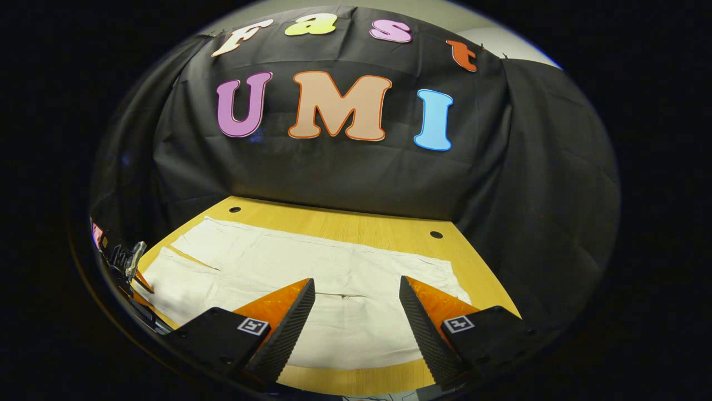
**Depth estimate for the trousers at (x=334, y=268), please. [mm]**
405 millimetres

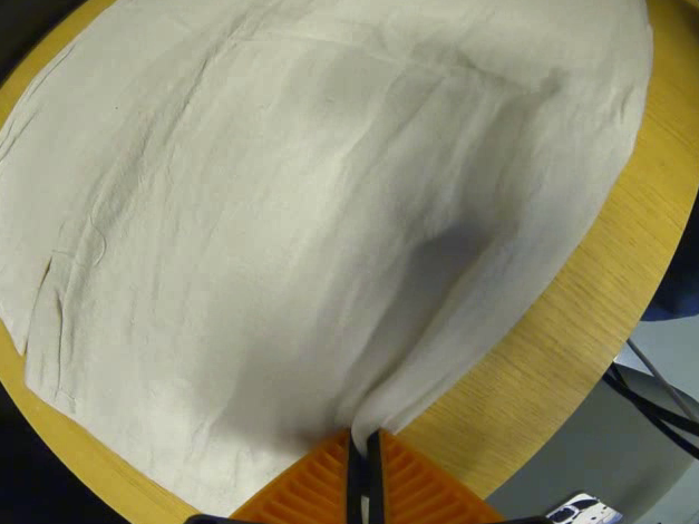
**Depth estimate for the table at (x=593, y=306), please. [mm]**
126 millimetres

